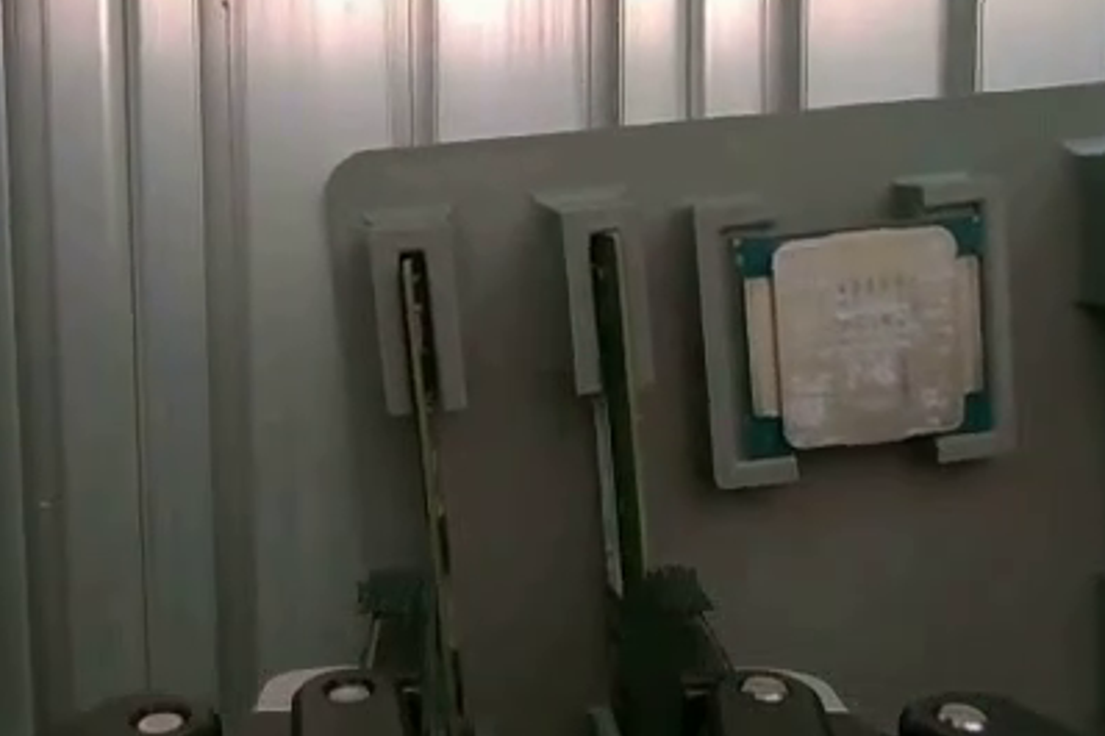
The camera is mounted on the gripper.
**Question:** Taking max over x of the image's centre point and the square silver processor chip at 878,306, which would be picked, the centre or the object?
**Answer:** the object

**Question:** Would the square silver processor chip at 878,306 appear on the left or right if this photo were shown unmirrored?
**Answer:** right

